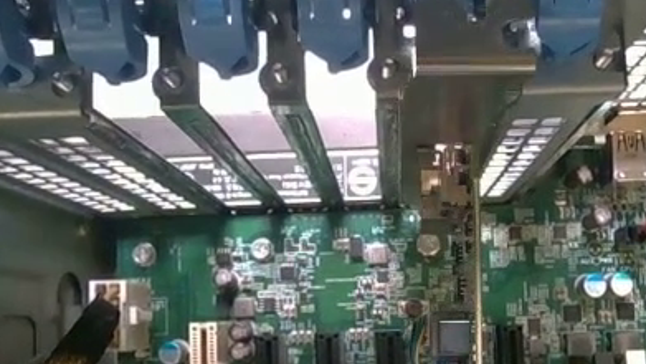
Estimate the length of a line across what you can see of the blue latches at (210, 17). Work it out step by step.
Real span ≈ 1.2 cm
Edge pixels: (180, 23), (250, 11)
Apparent span = √((250 − 180)² + (23 − 11)²) = 71 px
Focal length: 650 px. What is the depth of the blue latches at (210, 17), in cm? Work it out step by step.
Distance = focal length × real span ÷ apparent span = 650 × 1.2 ÷ 71 = 11.0 cm
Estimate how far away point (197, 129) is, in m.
0.137
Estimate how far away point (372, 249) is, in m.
0.229
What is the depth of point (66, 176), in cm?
16.7
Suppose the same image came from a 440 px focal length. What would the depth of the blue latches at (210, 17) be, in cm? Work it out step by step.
Distance = focal length × real span ÷ apparent span = 440 × 1.2 ÷ 71 = 7.4 cm
